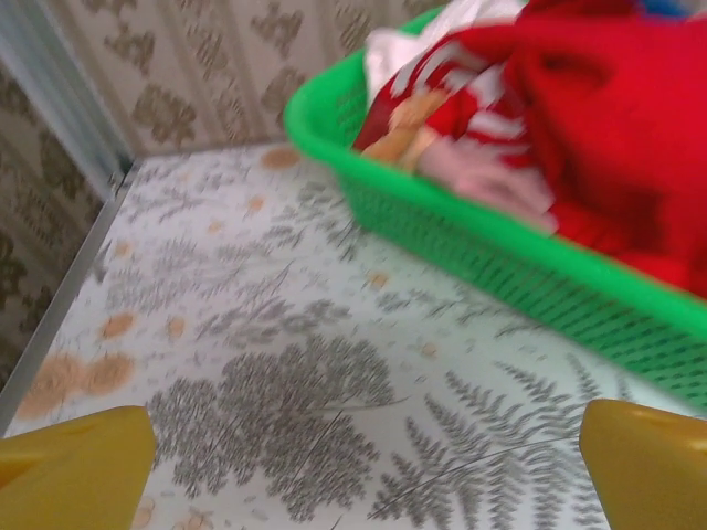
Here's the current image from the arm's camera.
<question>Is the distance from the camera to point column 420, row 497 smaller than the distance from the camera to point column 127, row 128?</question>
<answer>yes</answer>
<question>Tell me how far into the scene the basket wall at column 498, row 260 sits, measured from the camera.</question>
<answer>The basket wall at column 498, row 260 sits about 240mm away.</answer>
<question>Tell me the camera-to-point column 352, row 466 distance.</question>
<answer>Depth: 228mm.</answer>
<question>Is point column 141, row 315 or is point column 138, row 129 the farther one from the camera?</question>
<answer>I'd go with point column 138, row 129.</answer>
